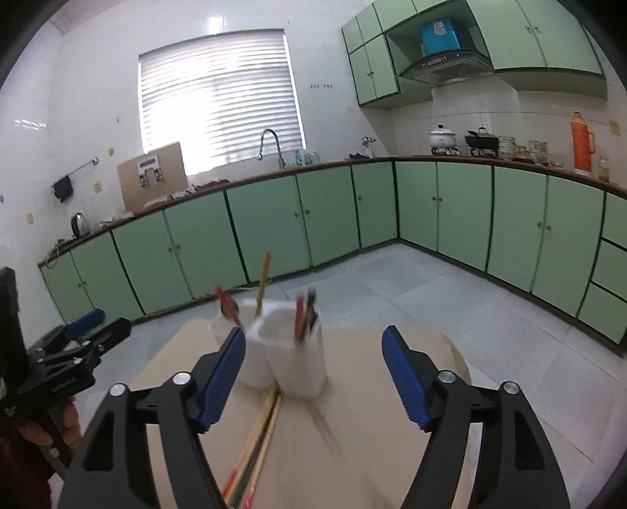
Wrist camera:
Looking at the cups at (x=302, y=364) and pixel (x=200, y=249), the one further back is pixel (x=200, y=249).
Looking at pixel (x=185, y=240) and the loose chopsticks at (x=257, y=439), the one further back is pixel (x=185, y=240).
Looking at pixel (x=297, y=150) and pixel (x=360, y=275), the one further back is pixel (x=297, y=150).
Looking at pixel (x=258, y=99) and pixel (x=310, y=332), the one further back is pixel (x=258, y=99).
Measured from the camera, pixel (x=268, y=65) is 1.64 m away.
